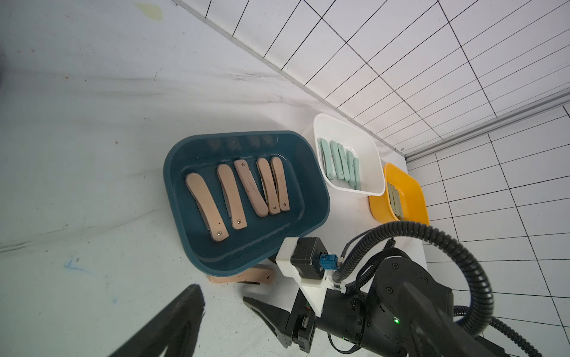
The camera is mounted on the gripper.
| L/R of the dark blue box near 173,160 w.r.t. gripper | left |
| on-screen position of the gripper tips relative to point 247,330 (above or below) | above |
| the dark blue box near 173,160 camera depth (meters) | 0.226 |
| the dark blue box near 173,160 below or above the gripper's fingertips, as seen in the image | above |
